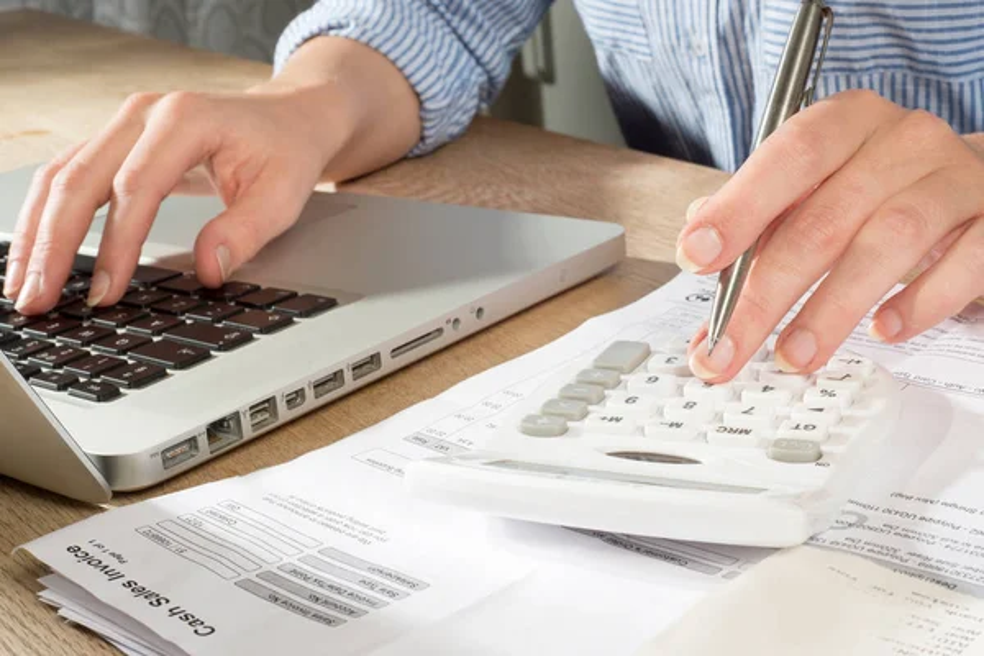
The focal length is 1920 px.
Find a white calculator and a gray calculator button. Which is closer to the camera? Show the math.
White calculator: at (678, 446), depth ≈ 53.2 cm
Gray calculator button: at (624, 356), depth ≈ 58.8 cm
Comparison: 53.2 < 58.8
Closer: white calculator
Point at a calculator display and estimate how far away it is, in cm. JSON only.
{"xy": [615, 476], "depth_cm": 51.6}
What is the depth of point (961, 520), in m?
0.515
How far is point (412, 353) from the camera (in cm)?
64.6
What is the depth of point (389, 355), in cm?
63.6
